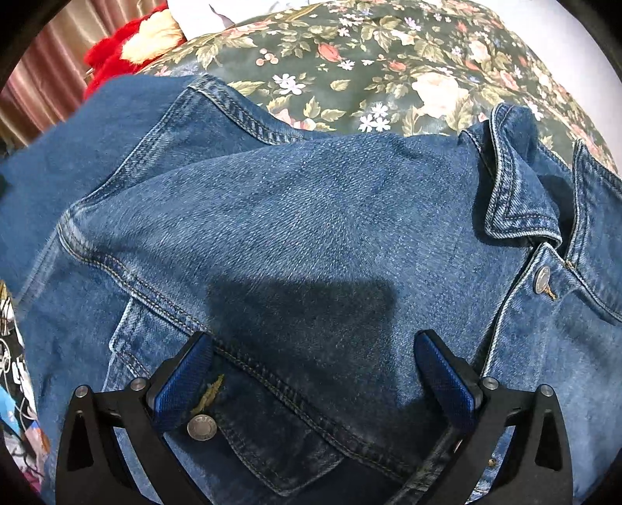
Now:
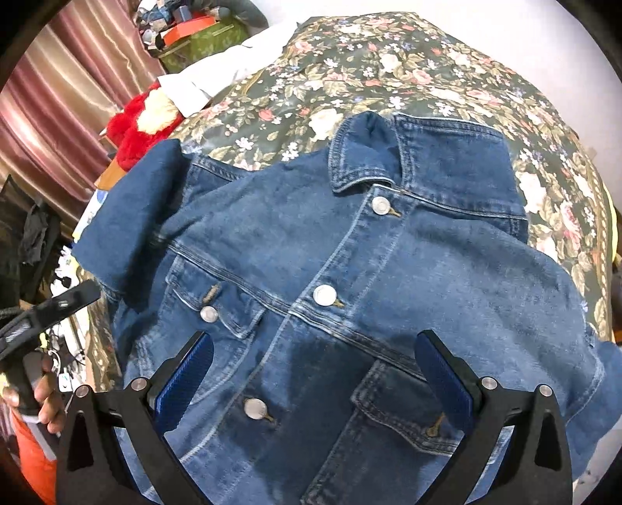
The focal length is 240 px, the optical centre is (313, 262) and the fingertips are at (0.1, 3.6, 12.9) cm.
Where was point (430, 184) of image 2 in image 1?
[596, 265]
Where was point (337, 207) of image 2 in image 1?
[483, 266]
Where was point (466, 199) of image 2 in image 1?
[614, 297]
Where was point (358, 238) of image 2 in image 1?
[510, 333]
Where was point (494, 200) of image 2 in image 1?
out of view
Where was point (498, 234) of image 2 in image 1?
out of view
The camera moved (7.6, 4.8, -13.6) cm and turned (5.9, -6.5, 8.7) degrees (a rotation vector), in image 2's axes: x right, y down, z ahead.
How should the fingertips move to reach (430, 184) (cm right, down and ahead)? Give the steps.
In image 1: (596, 265)
Lens distortion: too large to triangulate
Estimated depth ≈ 18.2 cm
Right of the camera ≈ 10.1 cm
Down from the camera ≈ -6.7 cm
Offset = (right, down, depth) − fingertips = (10.1, -6.7, 18.2) − (0.1, 3.6, 12.9) = (10.0, -10.3, 5.3) cm
Between the fingers? no
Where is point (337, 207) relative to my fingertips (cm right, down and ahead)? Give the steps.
In image 1: (483, 266)
Lens distortion: too large to triangulate
Estimated depth ≈ 22.0 cm
Right of the camera = (x − centre x) × depth ÷ focal length = (337 − 313) × 22.0 ÷ 240 = 2.2 cm
Down from the camera = (y − centre y) × depth ÷ focal length = (207 − 262) × 22.0 ÷ 240 = -5.0 cm
Offset = (right, down, depth) − fingertips = (2.2, -5.0, 22.0) − (0.1, 3.6, 12.9) = (2.1, -8.6, 9.1) cm
Between the fingers? no
